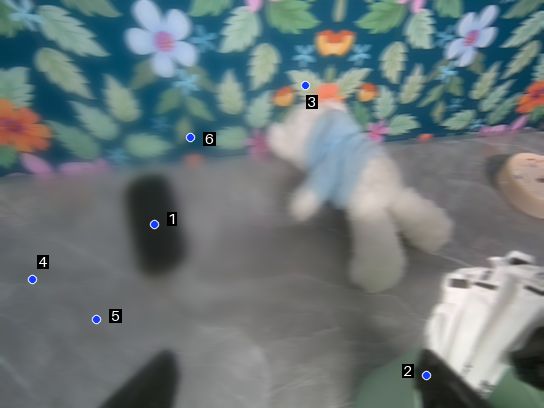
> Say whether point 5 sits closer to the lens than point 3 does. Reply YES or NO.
YES
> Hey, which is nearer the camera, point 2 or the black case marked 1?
point 2
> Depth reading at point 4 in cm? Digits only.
37.9
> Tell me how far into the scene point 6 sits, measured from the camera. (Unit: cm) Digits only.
48.9
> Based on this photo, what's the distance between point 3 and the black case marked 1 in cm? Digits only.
31.1
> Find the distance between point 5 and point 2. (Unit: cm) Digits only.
38.1
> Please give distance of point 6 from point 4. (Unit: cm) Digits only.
28.7
